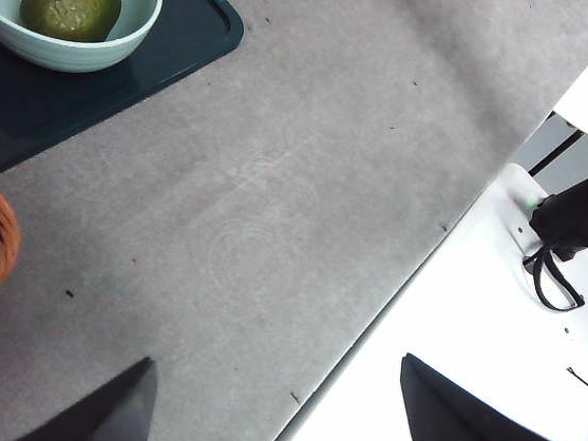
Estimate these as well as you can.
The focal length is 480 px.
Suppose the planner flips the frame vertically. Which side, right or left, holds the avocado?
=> left
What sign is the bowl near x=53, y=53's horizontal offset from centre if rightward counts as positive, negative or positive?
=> negative
